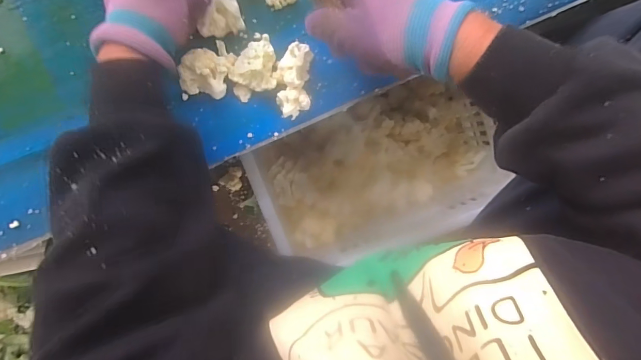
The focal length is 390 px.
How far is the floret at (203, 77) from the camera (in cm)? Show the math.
Edges: (204, 48), (204, 94)
Physical span ≈ 4.1 cm
Apparent span = 94 - 48 = 46 px
Distance = focal length * physical span / apparent span = 390 * 4.1 / 46 = 34.8 cm
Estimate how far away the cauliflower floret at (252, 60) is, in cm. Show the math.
Edges: (260, 35), (260, 92)
Physical span ≈ 5.3 cm
Apparent span = 92 - 35 = 57 px
Distance = focal length * physical span / apparent span = 390 * 5.3 / 57 = 36.3 cm
